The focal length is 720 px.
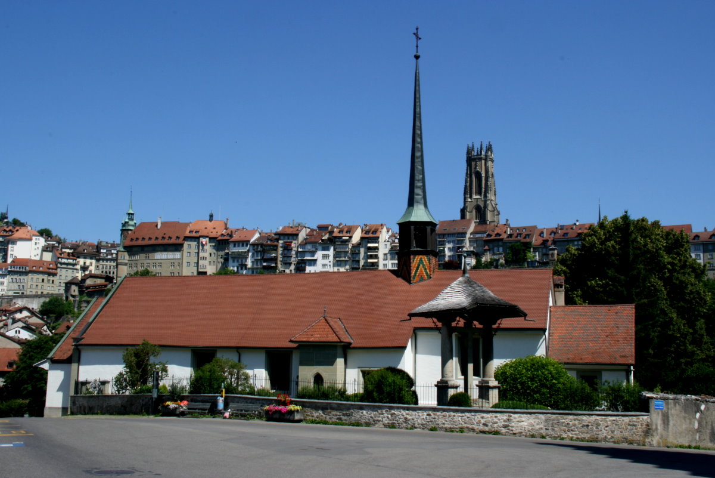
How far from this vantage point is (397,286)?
37.0 m

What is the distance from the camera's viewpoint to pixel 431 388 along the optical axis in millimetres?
32156

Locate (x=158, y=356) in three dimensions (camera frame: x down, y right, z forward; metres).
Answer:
(5.84, -9.89, 36.06)

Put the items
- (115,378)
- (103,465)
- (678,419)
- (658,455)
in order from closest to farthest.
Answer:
1. (103,465)
2. (658,455)
3. (678,419)
4. (115,378)

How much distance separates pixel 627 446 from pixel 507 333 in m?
12.3

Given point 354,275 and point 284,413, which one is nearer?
point 284,413

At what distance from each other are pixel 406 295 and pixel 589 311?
28.9 ft

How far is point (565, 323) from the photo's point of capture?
1345 inches

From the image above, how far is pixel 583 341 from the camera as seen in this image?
32812mm

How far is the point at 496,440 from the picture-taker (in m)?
20.3

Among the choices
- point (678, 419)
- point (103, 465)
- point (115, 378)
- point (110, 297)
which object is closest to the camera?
point (103, 465)

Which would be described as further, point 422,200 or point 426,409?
point 422,200

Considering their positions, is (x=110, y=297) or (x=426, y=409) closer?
(x=426, y=409)

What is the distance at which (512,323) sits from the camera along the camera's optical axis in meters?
33.0

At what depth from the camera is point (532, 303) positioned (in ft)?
112

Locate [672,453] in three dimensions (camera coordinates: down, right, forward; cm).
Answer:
(560, 824, 1892)

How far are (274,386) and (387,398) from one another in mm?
10461

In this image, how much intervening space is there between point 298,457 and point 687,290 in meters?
37.5

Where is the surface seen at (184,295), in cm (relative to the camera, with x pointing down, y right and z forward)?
(314, -961, 4022)

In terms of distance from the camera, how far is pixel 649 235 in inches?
1881

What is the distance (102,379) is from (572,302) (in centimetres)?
2792

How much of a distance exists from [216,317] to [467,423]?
60.7 feet

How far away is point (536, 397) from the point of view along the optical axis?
26641 millimetres
